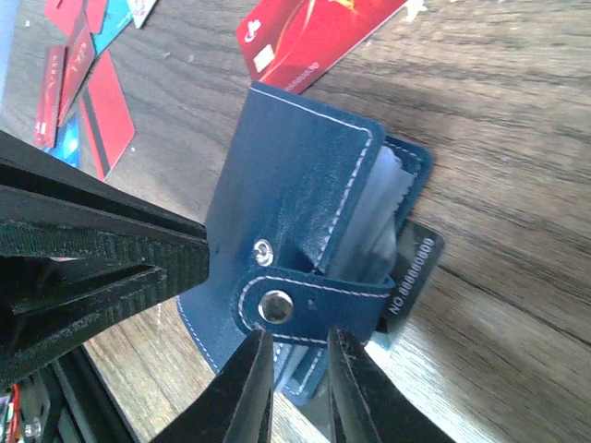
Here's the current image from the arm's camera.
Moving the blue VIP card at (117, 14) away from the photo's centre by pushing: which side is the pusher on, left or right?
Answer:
right
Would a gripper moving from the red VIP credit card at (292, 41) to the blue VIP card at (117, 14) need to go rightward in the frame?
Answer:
no
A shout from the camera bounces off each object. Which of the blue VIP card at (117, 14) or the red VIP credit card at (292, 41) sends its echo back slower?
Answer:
the blue VIP card
